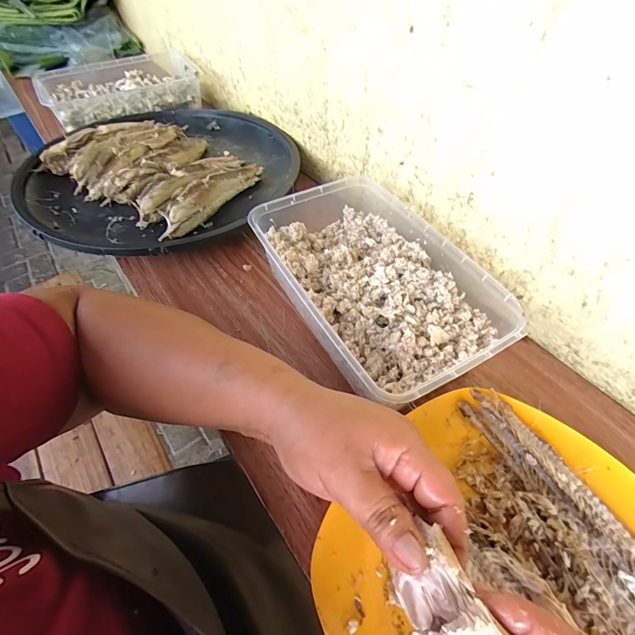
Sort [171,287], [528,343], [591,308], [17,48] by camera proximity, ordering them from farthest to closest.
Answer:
1. [17,48]
2. [171,287]
3. [528,343]
4. [591,308]

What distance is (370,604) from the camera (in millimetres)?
230

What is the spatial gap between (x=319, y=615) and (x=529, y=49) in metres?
0.41

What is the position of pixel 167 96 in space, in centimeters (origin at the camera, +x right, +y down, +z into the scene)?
(-26.4, -38.6, 62.7)

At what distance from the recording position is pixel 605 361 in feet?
1.07

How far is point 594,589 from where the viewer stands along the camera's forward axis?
23.2 centimetres

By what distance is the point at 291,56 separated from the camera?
47.4cm

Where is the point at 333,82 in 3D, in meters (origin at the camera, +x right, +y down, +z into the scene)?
(0.019, -0.286, 0.440)

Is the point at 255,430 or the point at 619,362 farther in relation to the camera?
the point at 619,362

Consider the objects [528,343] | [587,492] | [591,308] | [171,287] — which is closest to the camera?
[587,492]

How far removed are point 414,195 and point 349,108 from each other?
0.449 ft

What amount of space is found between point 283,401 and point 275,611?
278 mm

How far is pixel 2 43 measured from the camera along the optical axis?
78.4 centimetres

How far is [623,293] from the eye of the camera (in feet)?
0.95

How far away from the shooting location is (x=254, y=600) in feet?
1.10

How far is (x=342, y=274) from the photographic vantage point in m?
0.35

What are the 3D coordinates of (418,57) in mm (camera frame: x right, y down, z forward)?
(93, -241, 335)

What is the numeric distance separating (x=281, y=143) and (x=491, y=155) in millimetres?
327

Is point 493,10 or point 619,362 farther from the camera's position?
point 619,362

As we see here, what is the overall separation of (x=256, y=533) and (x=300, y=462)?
1.024 ft

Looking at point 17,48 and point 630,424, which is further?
point 17,48

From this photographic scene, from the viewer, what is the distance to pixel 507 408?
30.1cm

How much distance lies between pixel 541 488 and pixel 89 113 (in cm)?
78.1
